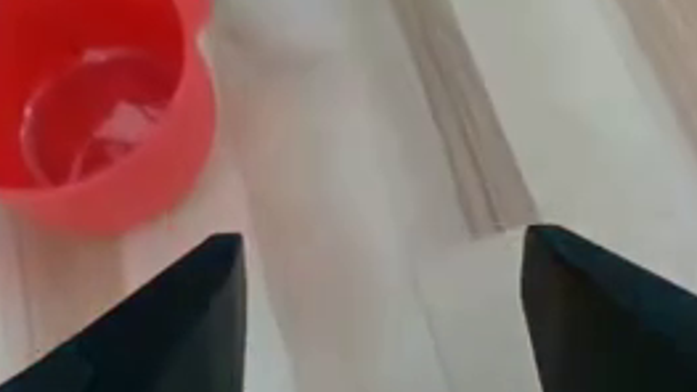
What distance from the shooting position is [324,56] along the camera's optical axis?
300 millimetres

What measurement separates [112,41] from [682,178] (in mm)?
194

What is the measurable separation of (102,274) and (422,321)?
0.342 ft

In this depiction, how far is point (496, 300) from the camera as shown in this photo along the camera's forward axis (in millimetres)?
265

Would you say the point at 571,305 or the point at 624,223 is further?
the point at 624,223

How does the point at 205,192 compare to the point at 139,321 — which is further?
the point at 205,192

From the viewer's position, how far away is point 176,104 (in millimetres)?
245

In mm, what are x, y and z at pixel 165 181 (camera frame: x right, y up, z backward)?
(-57, 5, -264)

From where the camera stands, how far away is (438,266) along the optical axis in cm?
27.1

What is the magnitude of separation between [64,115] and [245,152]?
6.7cm

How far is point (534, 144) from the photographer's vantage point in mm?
282

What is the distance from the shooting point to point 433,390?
10.16 inches

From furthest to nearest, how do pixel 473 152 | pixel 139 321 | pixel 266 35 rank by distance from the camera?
1. pixel 266 35
2. pixel 473 152
3. pixel 139 321

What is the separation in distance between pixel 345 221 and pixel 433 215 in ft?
0.091

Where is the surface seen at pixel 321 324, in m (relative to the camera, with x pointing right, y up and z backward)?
(-0.009, -0.039, -0.268)

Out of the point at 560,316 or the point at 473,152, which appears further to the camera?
the point at 473,152

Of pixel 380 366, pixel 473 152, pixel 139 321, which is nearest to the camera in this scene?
pixel 139 321

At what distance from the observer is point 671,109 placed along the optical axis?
0.924 feet

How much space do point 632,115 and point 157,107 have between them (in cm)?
15.9

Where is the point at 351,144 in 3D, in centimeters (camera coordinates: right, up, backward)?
(0.0, 1.8, -28.8)

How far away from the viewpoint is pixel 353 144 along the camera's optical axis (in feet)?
0.944

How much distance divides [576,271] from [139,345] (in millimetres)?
46

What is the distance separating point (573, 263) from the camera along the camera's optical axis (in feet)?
0.307
